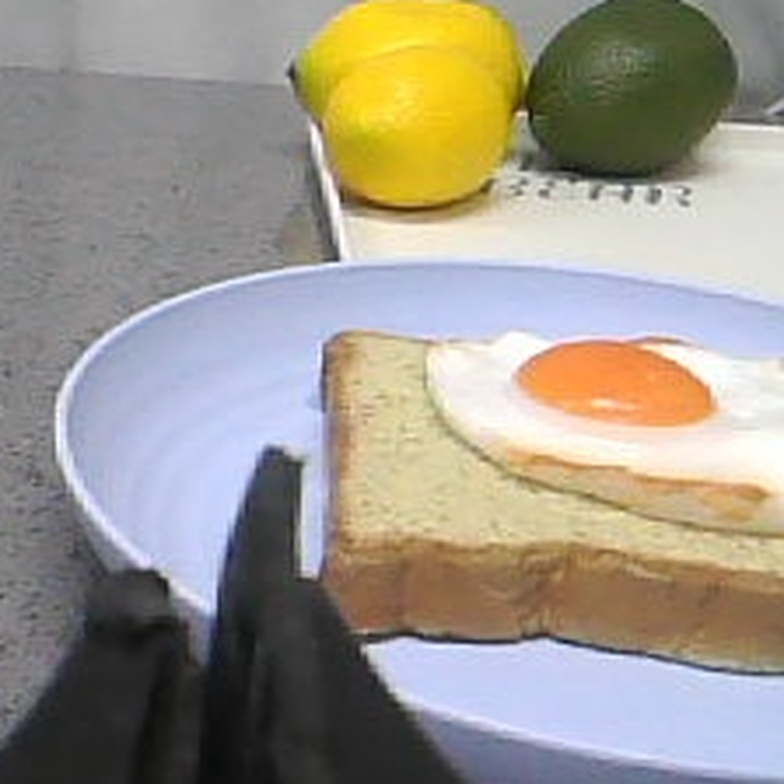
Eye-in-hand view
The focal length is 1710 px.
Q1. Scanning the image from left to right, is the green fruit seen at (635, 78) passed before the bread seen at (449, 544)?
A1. no

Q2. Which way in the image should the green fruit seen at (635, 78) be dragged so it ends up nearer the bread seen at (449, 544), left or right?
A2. left

